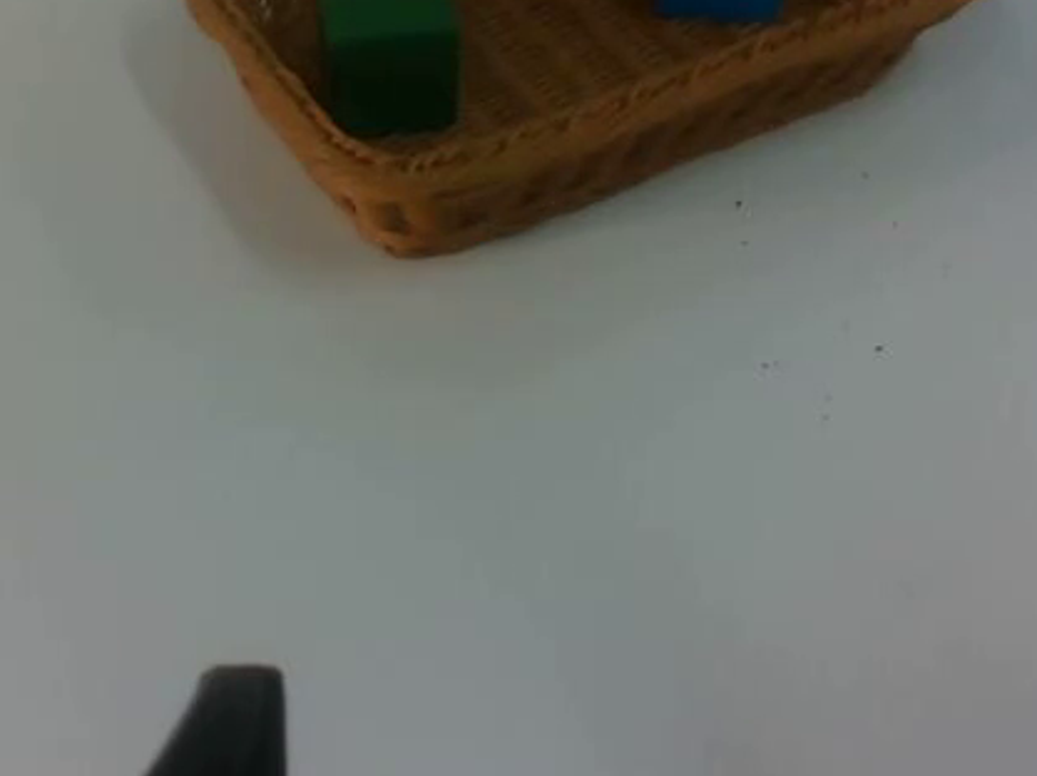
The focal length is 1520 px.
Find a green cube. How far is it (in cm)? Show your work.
Position in the image: (391, 23)
Opposite edges: (326, 52), (459, 38)
Apparent size = √((459 − 326)² + (52 − 38)²) = 134 px
Real size ≈ 5.0 cm
Distance = focal length × real size ÷ apparent size = 1520 × 5.0 ÷ 134 = 56.7 cm
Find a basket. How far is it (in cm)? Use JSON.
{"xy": [568, 133], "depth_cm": 52.1}
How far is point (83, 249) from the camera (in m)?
0.585
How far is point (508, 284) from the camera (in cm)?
56.3
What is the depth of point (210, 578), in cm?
48.2
